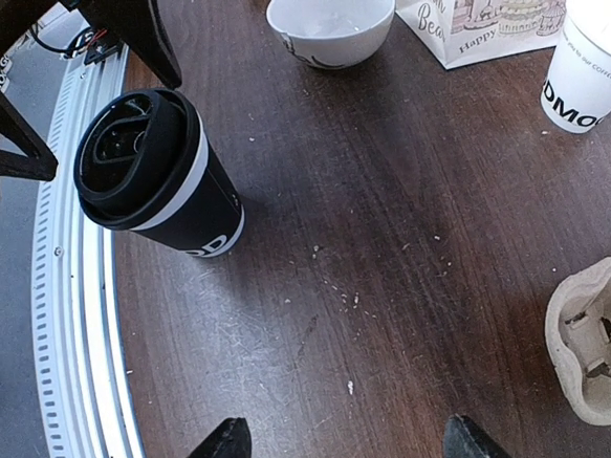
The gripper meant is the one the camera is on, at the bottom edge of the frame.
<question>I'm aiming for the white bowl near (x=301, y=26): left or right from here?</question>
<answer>left</answer>
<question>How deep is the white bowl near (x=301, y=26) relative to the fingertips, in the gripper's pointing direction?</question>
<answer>0.313 meters</answer>
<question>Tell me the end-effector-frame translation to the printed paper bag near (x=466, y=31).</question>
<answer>right 0.112 meters, up 0.160 meters and forward 0.260 meters</answer>
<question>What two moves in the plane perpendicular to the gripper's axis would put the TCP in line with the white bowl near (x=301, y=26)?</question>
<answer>left 0.043 meters and up 0.169 meters</answer>
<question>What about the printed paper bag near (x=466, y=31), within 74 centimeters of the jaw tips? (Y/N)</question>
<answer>Y</answer>
